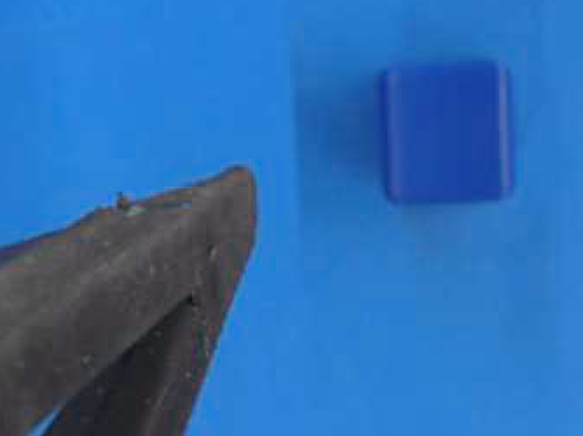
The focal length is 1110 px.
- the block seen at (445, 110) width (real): 3.7cm
